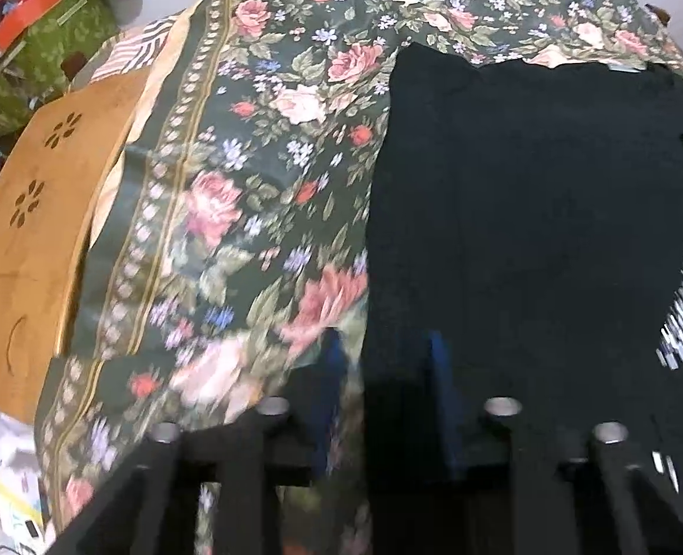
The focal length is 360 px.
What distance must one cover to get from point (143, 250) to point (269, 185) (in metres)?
0.12

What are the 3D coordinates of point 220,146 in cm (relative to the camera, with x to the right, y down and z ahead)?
(-10.8, -11.1, 29.0)

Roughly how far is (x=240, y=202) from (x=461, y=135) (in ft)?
0.61

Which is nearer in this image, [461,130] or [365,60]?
[461,130]

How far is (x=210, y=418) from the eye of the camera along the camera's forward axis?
6.83 inches

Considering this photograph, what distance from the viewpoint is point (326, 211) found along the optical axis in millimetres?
241

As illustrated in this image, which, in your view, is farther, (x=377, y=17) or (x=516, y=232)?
(x=377, y=17)

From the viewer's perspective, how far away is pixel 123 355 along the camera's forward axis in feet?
0.75

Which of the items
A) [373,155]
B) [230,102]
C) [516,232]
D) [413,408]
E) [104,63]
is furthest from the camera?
[104,63]

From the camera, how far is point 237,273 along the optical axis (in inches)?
10.65

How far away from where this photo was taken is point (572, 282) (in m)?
0.12

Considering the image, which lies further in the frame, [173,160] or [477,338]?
[173,160]

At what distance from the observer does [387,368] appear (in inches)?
5.16

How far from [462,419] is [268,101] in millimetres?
329

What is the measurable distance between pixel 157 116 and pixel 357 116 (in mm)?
204

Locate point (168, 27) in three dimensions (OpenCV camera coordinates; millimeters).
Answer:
(-366, -476, 532)

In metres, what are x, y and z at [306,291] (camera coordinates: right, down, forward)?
(-0.021, 0.009, 0.223)

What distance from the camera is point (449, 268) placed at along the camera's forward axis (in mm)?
142

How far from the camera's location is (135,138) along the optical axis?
28.7cm

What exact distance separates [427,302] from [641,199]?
115 millimetres

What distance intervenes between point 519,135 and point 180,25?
1.567ft

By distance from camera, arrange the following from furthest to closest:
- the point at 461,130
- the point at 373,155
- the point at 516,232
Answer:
the point at 373,155, the point at 461,130, the point at 516,232

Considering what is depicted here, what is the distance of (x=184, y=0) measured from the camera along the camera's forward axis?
3.141 feet
